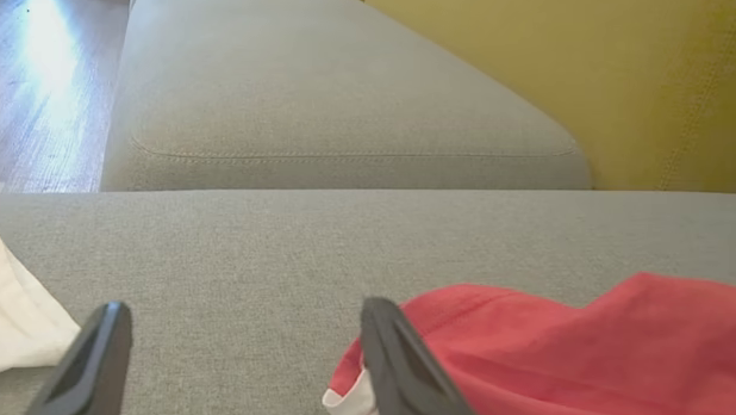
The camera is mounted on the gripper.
[request] What distance is there between the point at (214,299) and the point at (692,309)? Give it in millimeters.
[reply] 210
[request] Can you tell me whether the point at (103,248) or the point at (158,354) is closer to the camera?
[reply] point at (158,354)
[request] If I'm looking through this camera, how far away is the point at (211,84)? Give it in millimeters.
[reply] 695
[request] does the point at (214,299) sit further than 200 millimetres away from the lens
True or false?
[reply] true
